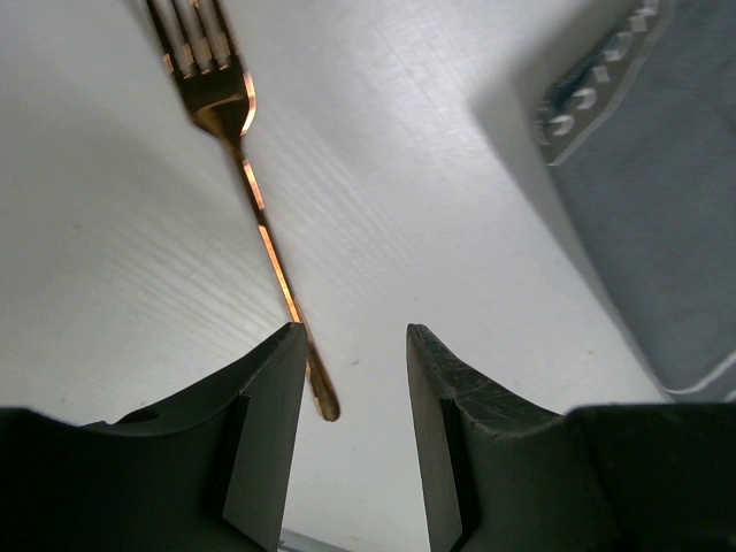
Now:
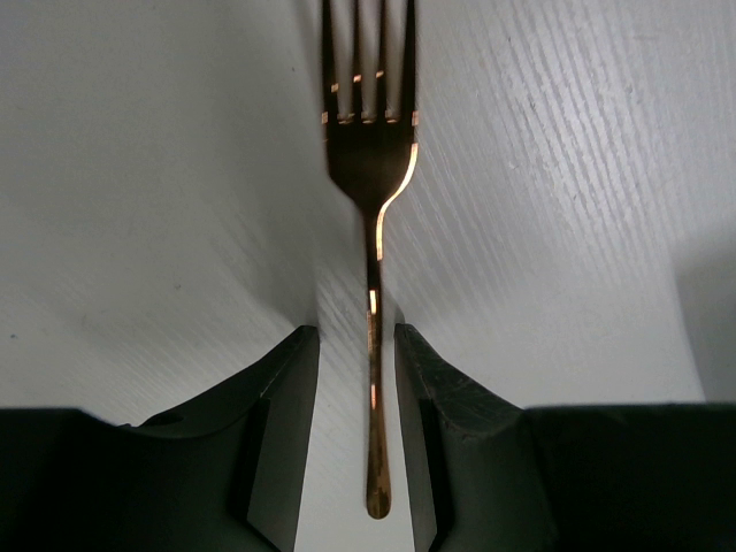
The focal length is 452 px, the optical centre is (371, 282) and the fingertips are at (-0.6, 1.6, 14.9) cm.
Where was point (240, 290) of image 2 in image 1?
[137, 220]
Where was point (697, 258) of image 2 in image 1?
[486, 96]
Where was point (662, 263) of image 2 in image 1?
[459, 101]
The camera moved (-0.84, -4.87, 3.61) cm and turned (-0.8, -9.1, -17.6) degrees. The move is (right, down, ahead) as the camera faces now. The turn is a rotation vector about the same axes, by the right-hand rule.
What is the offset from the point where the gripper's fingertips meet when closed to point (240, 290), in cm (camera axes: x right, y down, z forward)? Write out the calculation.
Same point in image 1: (137, 220)
Lens distortion: small
Without the rotation = (137, 220) rotated by (0.8, 9.1, 17.6) degrees = (248, 164)
Disparity in y = 164 − 290 = -126 px
Pixels from centre = 164 − 282 = -118 px
Depth = (focal length × move down − pixels from centre × move ahead) / disparity = (452 × (-4.87) − (-118) × 3.61) / (-126) = (-2201.24 − (-425.98)) / (-126) = -1775.26 / (-126) = 14.1 cm
Right of the camera = (x − centre x) × depth / focal length = (240 − 371) × 14.1 / 452 = -4.1 cm
Down from the camera = (y − centre y) × depth / focal length = (290 − 282) × 14.1 / 452 = 0.2 cm
Offset = (right, down, depth) − fingertips = (-4.1, 0.2, 14.1) − (-0.6, 1.6, 14.9) = (-3.5, -1.4, -0.8) cm
Between the fingers? maybe
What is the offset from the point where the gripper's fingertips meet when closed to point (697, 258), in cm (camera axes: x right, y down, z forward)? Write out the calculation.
Same point in image 1: (486, 96)
Lens distortion: small
Without the rotation = (486, 96) rotated by (0.8, 9.1, 17.6) degrees = (623, 134)
Disparity in y = 134 − 258 = -124 px
Pixels from centre = 134 − 282 = -148 px
Depth = (focal length × move down − pixels from centre × move ahead) / disparity = (452 × (-4.87) − (-148) × 3.61) / (-124) = (-2201.24 − (-534.28)) / (-124) = -1666.96 / (-124) = 13.4 cm
Right of the camera ≈ 9.8 cm
Down from the camera ≈ -0.7 cm
Offset = (right, down, depth) − fingertips = (9.8, -0.7, 13.4) − (-0.6, 1.6, 14.9) = (10.4, -2.3, -1.5) cm
Between the fingers? no
